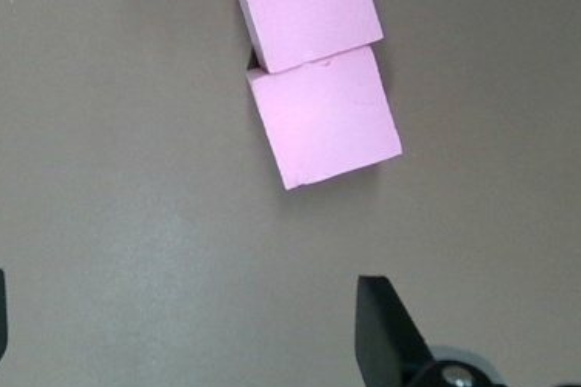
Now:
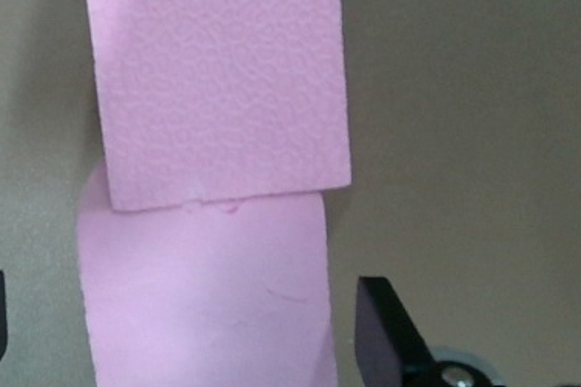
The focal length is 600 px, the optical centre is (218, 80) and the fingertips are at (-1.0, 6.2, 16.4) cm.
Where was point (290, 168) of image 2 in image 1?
[351, 36]
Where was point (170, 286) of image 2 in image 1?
[304, 108]
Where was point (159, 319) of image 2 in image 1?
[302, 127]
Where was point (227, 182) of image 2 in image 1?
[322, 49]
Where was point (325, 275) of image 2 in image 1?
[381, 88]
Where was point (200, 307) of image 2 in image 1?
[321, 117]
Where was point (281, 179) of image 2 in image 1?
[347, 42]
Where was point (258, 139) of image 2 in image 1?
[332, 25]
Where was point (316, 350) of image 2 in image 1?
[385, 129]
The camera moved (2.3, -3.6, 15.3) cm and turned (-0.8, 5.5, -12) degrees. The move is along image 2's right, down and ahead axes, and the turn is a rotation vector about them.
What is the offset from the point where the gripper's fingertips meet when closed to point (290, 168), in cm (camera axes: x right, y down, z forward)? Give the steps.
Same point in image 1: (351, 36)
Lens distortion: small
With the camera's turn undone = (351, 36) rotated by (0.8, -5.5, 12) degrees = (299, 51)
Disparity in y = 51 - 168 = -117 px
Pixels from centre = 51 - 80 = -29 px
Depth = (focal length * move down - pixels from centre * move ahead) / disparity = (600 * (-3.6) - (-29) * 15.3) / (-117) = (-2160 - (-443.7)) / (-117) = -1716.3 / (-117) = 14.7 cm
Right of the camera = (x - centre x) * depth / focal length = (290 - 218) * 14.7 / 600 = 1.8 cm
Down from the camera = (y - centre y) * depth / focal length = (168 - 80) * 14.7 / 600 = 2.2 cm
From the fingertips = (right, down, depth) - fingertips = (1.8, 2.2, 14.7) - (-1.0, 6.2, 16.4) = (2.8, -4.0, -1.7) cm
Would the fingertips close on that exact spot? no
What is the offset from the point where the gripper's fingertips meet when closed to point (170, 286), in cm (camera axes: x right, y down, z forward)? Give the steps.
Same point in image 1: (304, 108)
Lens distortion: small
With the camera's turn undone = (304, 108) rotated by (0.8, -5.5, 12) degrees = (239, 111)
Disparity in y = 111 - 286 = -175 px
Pixels from centre = 111 - 80 = 31 px
Depth = (focal length * move down - pixels from centre * move ahead) / disparity = (600 * (-3.6) - 31 * 15.3) / (-175) = (-2160 - 474.3) / (-175) = -2634.3 / (-175) = 15.1 cm
Right of the camera = (x - centre x) * depth / focal length = (170 - 218) * 15.1 / 600 = -1.2 cm
Down from the camera = (y - centre y) * depth / focal length = (286 - 80) * 15.1 / 600 = 5.2 cm
From the fingertips = (right, down, depth) - fingertips = (-1.2, 5.2, 15.1) - (-1.0, 6.2, 16.4) = (-0.2, -1.0, -1.3) cm
Would the fingertips close on that exact spot? maybe
